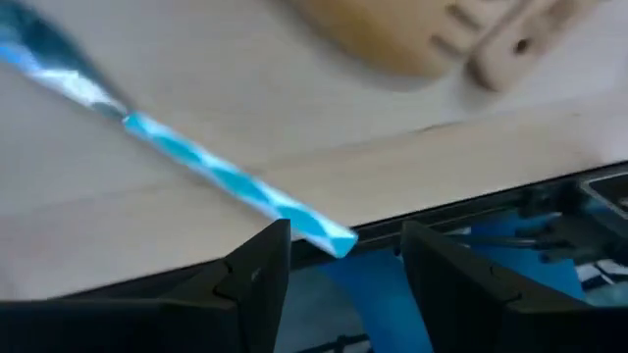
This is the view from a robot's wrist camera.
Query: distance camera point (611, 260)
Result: The camera is 6.4 inches from point (611, 260).
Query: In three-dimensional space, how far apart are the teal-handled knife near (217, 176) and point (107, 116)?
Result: The distance is about 1.8 inches.
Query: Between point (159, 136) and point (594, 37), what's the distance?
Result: Looks like 8.0 inches.
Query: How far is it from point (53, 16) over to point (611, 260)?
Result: I'd say 10.4 inches.
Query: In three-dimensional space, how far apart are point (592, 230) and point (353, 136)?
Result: ~5.5 inches
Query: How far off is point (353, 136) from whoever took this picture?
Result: Depth: 5.8 inches.
